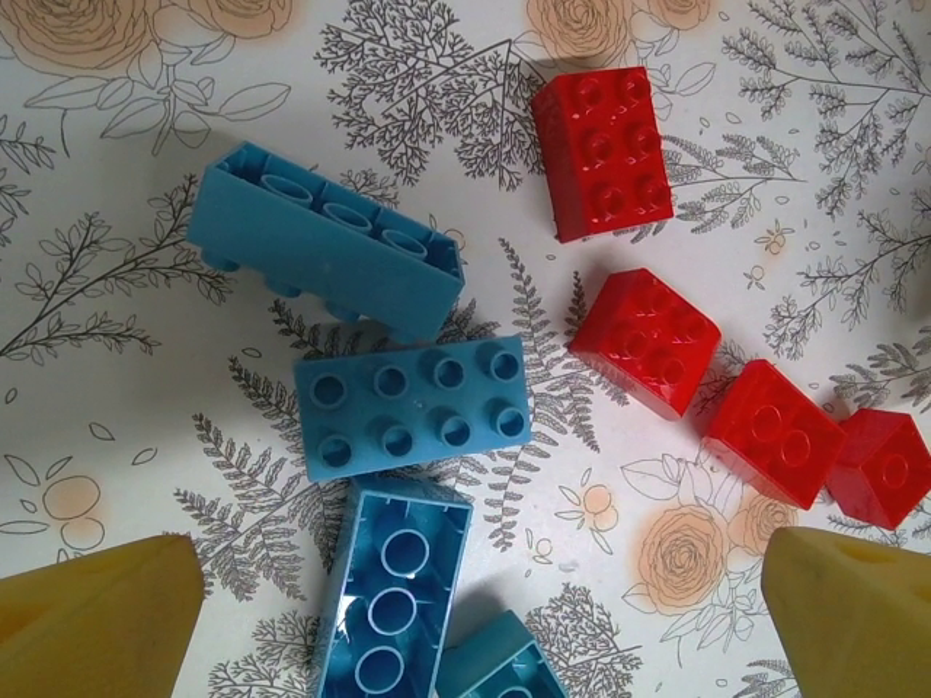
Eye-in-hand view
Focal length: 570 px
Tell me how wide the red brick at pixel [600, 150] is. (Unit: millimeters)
Just about 37 mm.

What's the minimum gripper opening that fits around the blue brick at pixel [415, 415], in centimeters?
Best guess: 3.1 cm.

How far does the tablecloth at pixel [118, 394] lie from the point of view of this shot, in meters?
Approximately 0.149 m.

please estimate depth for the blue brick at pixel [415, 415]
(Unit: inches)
Estimated at 6.1 in.

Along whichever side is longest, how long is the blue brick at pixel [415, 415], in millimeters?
About 63 mm, I think.

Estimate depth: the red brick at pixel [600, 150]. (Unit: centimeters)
Roughly 16.9 cm.

